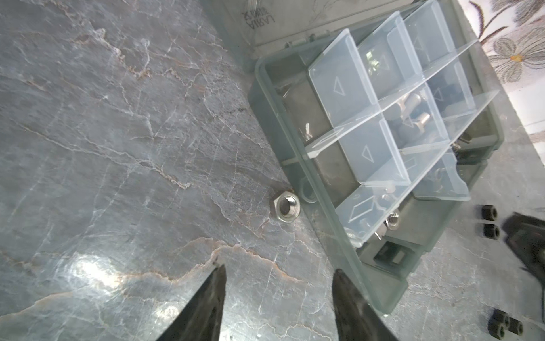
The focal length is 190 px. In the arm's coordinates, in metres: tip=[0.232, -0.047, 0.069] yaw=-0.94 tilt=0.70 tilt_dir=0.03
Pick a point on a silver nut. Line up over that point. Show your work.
Silver nut: at (285, 209)
Spot straight below the gripper: (241, 244)
Error right in the picture ≈ 0.038 m
Error up in the picture ≈ 0.024 m
Picture right, in the arm's axes = (cos(yaw), sin(yaw)) = (cos(-0.94), sin(-0.94)) = (0.590, -0.808)
Picture up, in the arm's axes = (-sin(yaw), cos(yaw)) = (0.808, 0.590)
Move = error right × picture right + error up × picture up = 0.038 × (0.590, -0.808) + 0.024 × (0.808, 0.590) = (0.042, -0.017) m
Goal = tip + move = (0.232, -0.047) + (0.042, -0.017) = (0.274, -0.064) m
Length of the move = √(0.042² + (-0.017)²) = 0.045 m
Lined up to begin with (within 0.02 m)? 0.045 ≥ 0.02, so no
